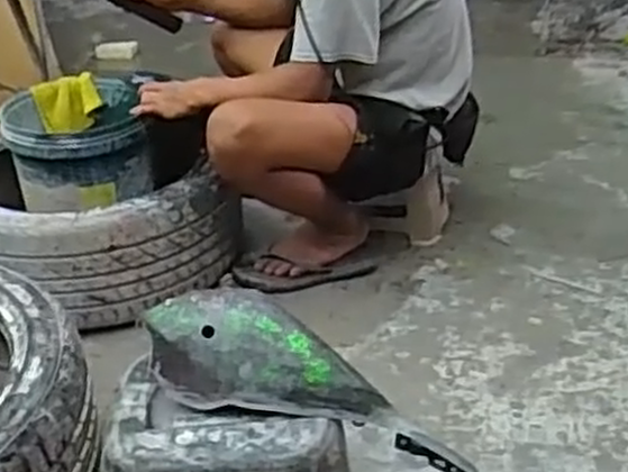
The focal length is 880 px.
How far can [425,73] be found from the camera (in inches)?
64.96

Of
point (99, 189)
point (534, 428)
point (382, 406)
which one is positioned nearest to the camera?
point (382, 406)

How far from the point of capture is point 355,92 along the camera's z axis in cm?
166.3

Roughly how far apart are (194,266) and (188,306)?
0.529 metres

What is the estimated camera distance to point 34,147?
164.8 centimetres

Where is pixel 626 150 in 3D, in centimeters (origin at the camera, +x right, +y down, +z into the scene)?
(76.8, -21.1, 221.0)

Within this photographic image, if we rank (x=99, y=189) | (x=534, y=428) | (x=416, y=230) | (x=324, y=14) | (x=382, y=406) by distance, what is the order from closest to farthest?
(x=382, y=406), (x=534, y=428), (x=324, y=14), (x=99, y=189), (x=416, y=230)

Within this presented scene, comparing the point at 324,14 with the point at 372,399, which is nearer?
the point at 372,399

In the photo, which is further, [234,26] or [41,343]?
[234,26]

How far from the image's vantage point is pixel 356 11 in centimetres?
151.0

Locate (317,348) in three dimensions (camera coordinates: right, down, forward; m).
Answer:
(0.004, 0.144, 1.119)

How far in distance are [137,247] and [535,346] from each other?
2.341 ft

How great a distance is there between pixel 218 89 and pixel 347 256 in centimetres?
45.1

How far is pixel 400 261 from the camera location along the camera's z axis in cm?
184.4

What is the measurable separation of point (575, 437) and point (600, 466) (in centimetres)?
6.7

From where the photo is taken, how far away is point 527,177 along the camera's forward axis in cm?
210.4

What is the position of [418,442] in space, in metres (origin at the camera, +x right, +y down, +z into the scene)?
(0.130, 0.257, 1.098)

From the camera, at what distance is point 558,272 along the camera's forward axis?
5.781 feet

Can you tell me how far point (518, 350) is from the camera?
4.996ft

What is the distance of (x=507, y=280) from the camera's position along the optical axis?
1.741 m

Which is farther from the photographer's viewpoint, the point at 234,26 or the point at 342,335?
the point at 234,26

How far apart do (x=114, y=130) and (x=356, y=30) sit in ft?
1.657

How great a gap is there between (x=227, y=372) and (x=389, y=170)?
2.381 ft
